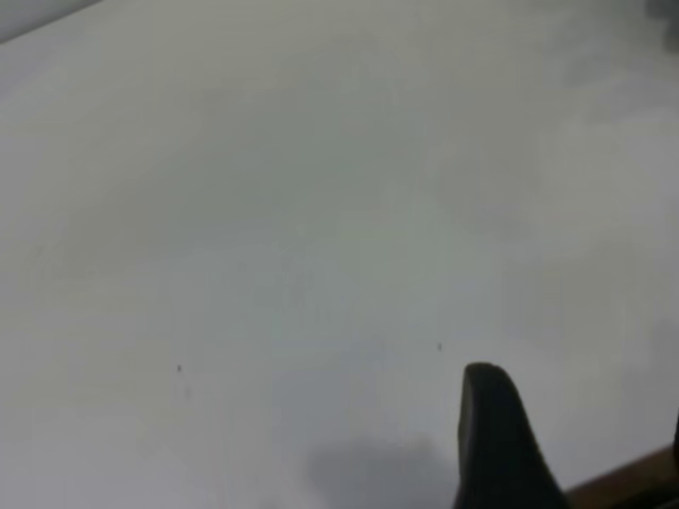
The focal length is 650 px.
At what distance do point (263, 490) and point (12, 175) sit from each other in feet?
1.186

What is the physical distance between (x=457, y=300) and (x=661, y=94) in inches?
9.92

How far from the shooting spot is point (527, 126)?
0.566 meters

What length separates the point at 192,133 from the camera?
59.2cm

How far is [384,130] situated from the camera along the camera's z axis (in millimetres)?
577

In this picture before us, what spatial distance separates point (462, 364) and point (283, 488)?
0.169 meters

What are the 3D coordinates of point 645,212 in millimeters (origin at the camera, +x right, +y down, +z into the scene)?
(245, -41, 537)

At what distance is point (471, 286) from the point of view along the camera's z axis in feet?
1.752

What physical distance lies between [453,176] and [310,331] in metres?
0.181

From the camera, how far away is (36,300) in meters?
0.563

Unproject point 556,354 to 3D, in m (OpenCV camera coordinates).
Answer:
(0.165, 0.073, 0.514)

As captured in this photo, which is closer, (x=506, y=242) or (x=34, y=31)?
(x=506, y=242)

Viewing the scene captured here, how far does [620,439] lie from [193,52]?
49.5 cm

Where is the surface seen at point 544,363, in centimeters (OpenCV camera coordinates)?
(15.6, 8.0, 51.4)

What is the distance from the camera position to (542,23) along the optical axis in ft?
1.935

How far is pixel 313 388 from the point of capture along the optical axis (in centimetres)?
52.4

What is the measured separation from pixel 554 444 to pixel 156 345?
327 mm

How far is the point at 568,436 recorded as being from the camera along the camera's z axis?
1.635 ft

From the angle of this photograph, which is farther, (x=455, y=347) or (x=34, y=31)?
(x=34, y=31)

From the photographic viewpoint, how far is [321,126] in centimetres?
58.3

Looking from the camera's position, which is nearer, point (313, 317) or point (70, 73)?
point (313, 317)
